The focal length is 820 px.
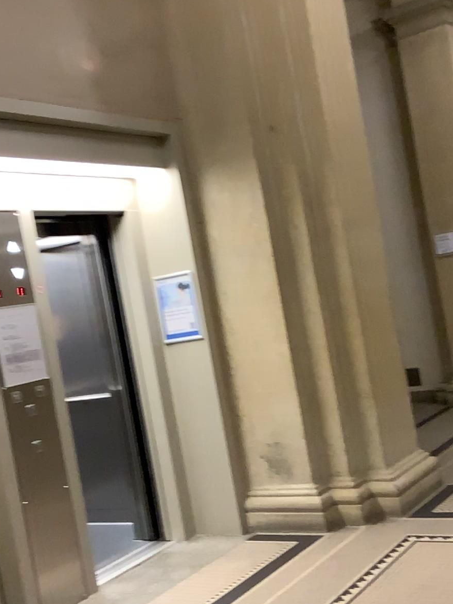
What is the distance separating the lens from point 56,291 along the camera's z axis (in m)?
4.81

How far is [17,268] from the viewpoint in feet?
14.9

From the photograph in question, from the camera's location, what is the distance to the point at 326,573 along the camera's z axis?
165 inches

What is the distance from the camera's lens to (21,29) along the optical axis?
4.29 m

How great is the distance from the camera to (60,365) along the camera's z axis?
4.79 meters

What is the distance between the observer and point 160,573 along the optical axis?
4687mm

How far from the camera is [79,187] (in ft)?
16.2
